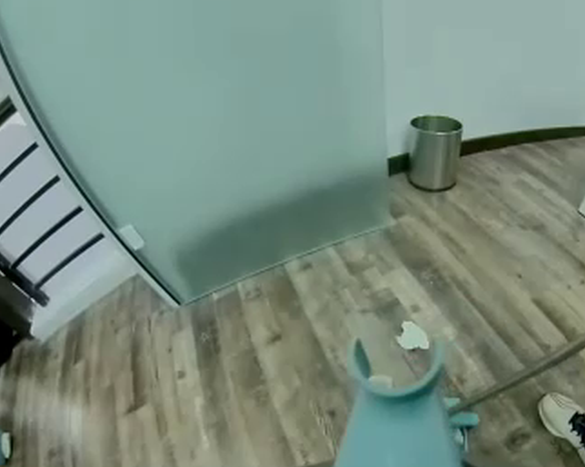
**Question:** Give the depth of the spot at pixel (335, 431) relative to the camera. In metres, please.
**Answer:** 0.571

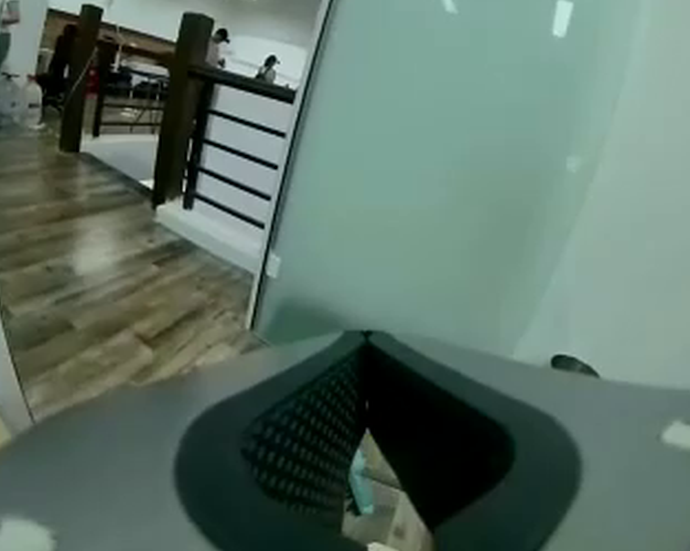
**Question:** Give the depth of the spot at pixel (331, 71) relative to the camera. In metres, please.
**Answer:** 0.897

